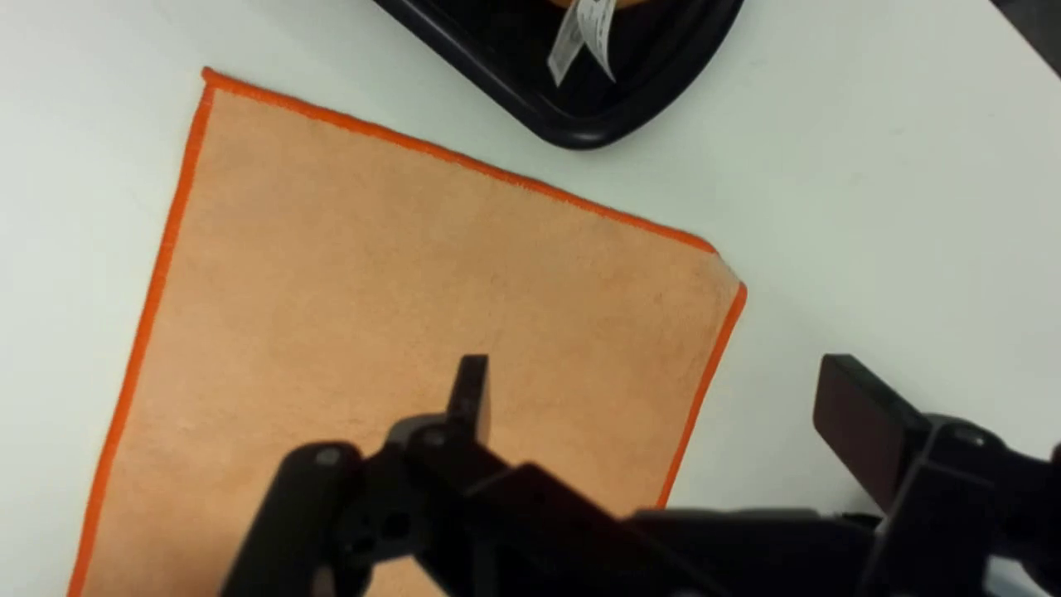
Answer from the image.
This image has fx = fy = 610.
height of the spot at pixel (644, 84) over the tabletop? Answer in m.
0.03
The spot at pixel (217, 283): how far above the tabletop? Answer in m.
0.00
